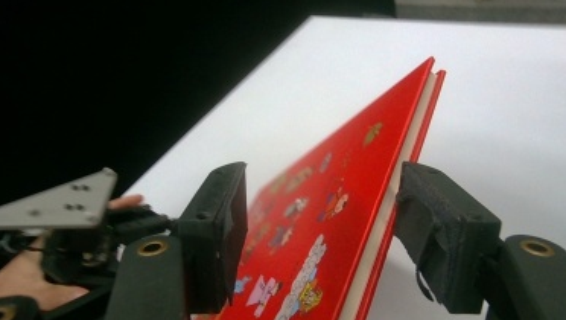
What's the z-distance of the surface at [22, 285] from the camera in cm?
25.5
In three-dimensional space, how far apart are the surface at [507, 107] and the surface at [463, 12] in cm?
147.1
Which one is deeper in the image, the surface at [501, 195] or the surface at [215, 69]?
surface at [215, 69]
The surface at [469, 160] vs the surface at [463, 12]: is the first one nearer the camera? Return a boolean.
true
